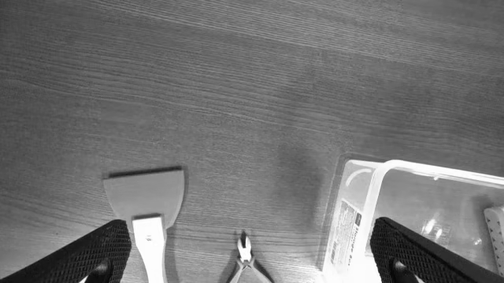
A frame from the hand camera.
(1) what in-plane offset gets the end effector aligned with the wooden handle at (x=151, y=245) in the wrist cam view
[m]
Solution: left by 0.123, down by 0.178
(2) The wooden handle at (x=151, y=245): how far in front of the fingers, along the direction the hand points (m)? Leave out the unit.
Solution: 0.152
